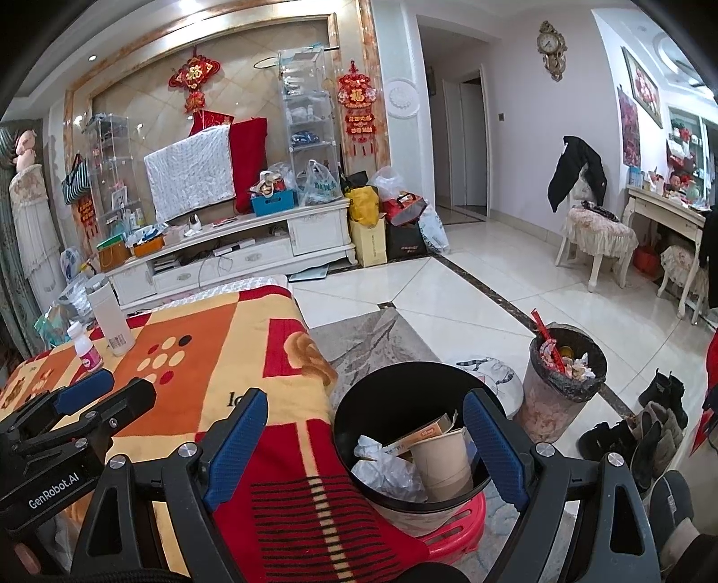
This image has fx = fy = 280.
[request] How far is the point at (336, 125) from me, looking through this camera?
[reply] 1.62 m.
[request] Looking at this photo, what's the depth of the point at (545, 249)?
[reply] 2.06 m.
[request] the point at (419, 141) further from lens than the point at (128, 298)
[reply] Yes.
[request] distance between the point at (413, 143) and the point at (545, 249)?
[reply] 1.49 m.
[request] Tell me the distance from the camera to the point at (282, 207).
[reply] 1.65 m.
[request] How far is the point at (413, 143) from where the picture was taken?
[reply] 1.94 m.
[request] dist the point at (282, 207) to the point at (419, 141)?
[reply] 1.30 m.
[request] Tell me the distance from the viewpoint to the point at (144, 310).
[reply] 1.61 m.
